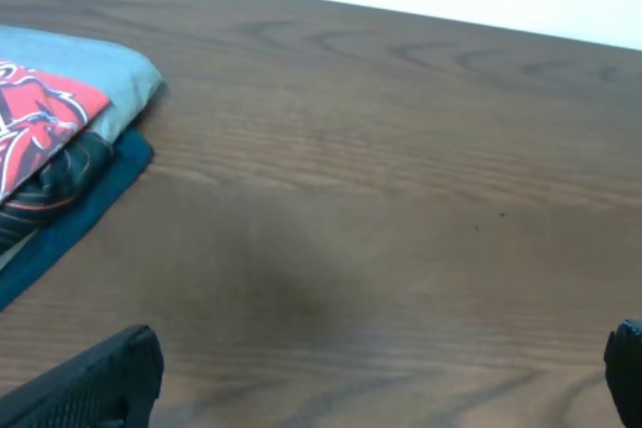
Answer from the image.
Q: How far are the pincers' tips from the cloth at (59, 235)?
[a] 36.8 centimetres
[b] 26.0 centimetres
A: [a] 36.8 centimetres
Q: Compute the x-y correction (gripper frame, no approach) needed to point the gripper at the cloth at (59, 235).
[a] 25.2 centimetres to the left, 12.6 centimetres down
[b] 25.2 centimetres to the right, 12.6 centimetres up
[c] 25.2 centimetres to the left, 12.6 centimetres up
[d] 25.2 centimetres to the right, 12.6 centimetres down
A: [a] 25.2 centimetres to the left, 12.6 centimetres down
